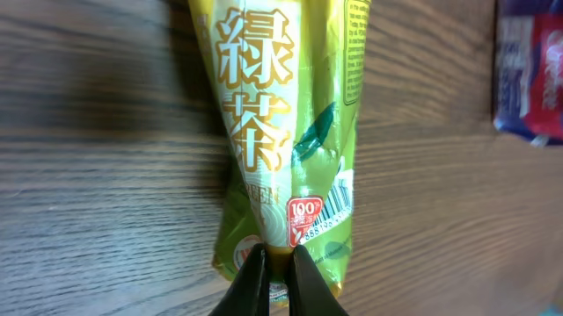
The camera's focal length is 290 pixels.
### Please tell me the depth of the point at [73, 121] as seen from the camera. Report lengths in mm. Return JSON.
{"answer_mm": 105}

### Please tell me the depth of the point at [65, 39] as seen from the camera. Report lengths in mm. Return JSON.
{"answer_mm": 97}

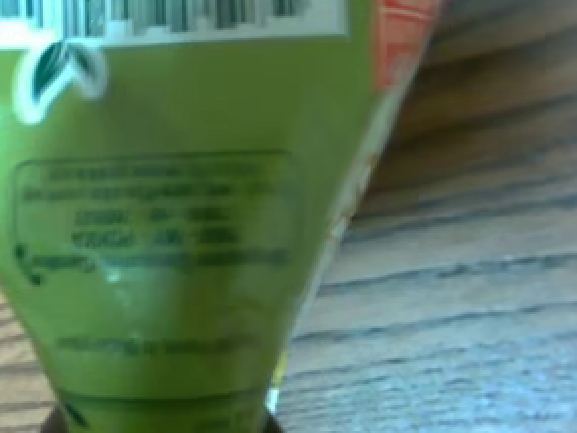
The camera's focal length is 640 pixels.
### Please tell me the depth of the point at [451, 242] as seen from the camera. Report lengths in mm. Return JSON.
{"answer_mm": 118}

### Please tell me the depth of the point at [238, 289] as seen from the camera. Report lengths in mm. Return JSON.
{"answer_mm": 61}

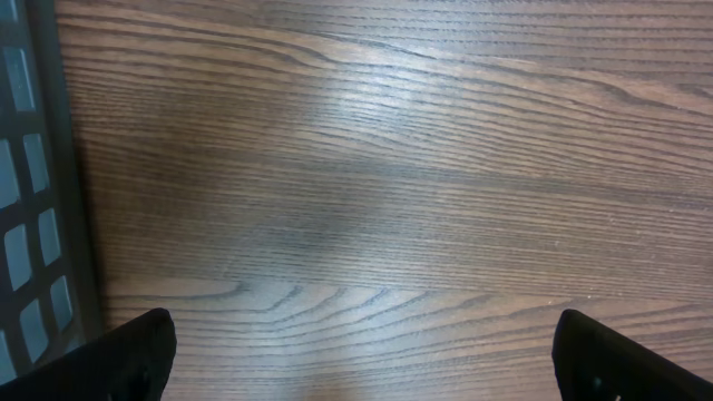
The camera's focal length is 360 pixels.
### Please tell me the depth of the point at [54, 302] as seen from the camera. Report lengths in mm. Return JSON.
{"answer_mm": 198}

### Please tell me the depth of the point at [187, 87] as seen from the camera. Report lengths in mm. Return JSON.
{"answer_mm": 212}

